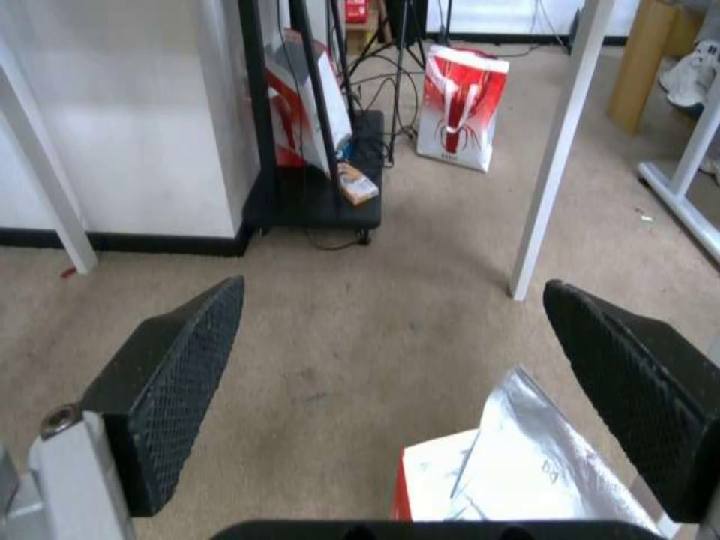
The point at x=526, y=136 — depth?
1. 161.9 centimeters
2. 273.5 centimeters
1. 161.9 centimeters
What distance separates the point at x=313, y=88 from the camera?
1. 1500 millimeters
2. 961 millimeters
2. 961 millimeters
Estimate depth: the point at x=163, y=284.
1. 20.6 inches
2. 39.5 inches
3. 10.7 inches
2. 39.5 inches
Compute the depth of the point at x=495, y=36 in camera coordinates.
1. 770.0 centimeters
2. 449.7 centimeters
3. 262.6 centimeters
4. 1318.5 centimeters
3. 262.6 centimeters
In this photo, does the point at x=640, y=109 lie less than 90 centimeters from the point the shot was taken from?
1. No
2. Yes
1. No
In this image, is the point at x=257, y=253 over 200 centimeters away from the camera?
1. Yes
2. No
2. No
